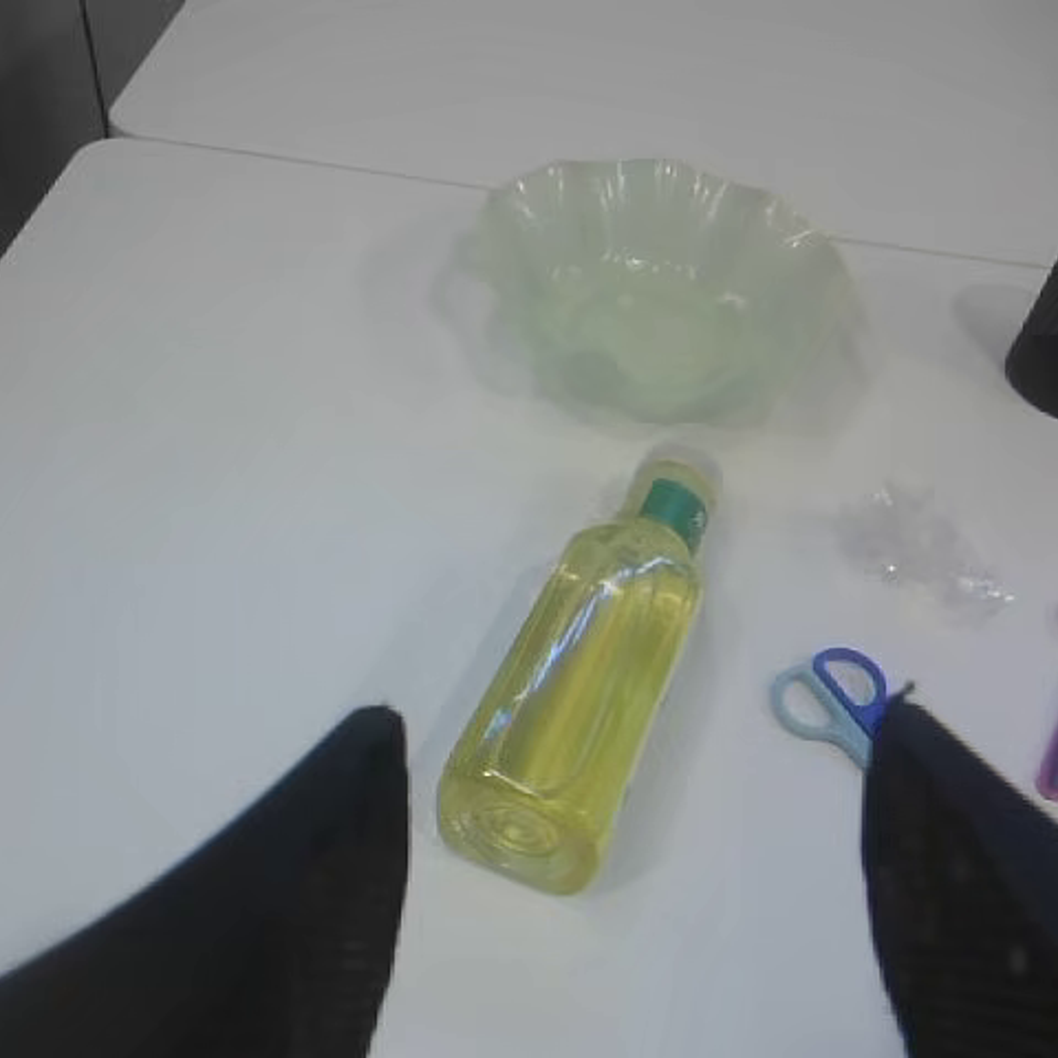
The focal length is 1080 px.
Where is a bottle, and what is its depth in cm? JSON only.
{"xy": [532, 792], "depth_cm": 35.4}
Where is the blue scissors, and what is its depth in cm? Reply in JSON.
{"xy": [854, 721], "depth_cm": 45.6}
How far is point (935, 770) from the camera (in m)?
0.101
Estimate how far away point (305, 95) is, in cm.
76.2
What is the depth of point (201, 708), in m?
0.422
